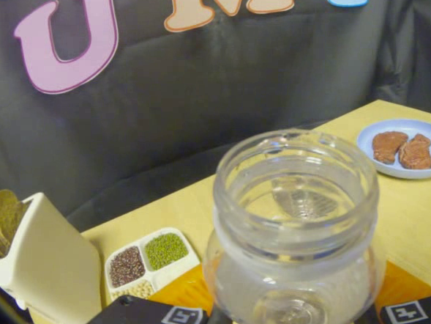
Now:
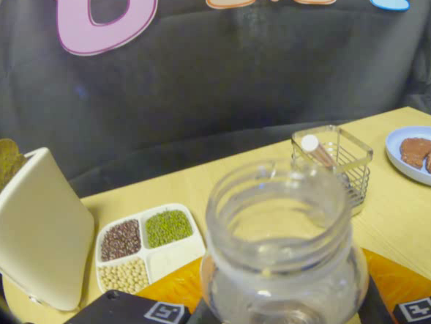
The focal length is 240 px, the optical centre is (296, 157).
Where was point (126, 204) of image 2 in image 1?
[124, 233]
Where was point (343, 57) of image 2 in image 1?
[307, 61]
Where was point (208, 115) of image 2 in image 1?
[186, 136]
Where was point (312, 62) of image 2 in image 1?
[277, 71]
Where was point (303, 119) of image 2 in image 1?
[277, 127]
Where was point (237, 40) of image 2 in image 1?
[201, 60]
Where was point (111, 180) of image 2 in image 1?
[105, 211]
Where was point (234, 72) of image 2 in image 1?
[203, 91]
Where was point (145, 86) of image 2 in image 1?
[121, 116]
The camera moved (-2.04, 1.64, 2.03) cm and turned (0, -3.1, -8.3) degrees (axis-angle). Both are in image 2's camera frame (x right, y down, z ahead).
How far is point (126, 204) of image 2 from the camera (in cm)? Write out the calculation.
Match in image 1: (124, 233)
Lens distortion: too large to triangulate
Estimated depth ≈ 30.8 cm
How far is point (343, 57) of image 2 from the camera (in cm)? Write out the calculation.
Match in image 1: (307, 61)
Lens distortion: too large to triangulate
Estimated depth ≈ 57.5 cm
